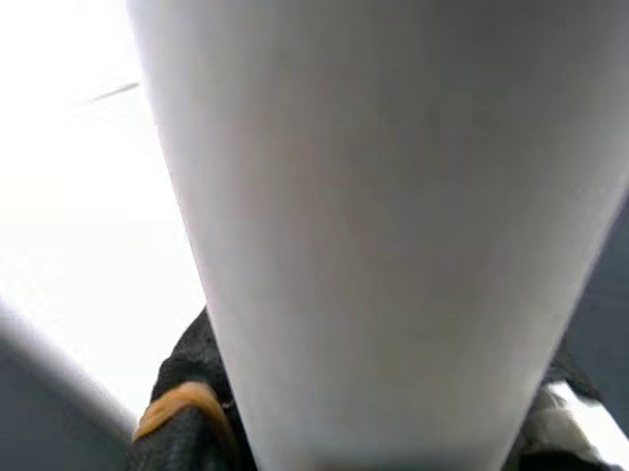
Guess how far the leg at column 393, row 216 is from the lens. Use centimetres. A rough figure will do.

4 cm

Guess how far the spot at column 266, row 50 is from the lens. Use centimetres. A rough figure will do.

4 cm

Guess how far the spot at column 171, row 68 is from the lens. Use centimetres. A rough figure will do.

4 cm

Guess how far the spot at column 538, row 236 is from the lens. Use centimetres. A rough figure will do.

4 cm

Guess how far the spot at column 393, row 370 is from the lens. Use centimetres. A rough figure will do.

5 cm

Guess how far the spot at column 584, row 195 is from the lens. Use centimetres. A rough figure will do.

4 cm

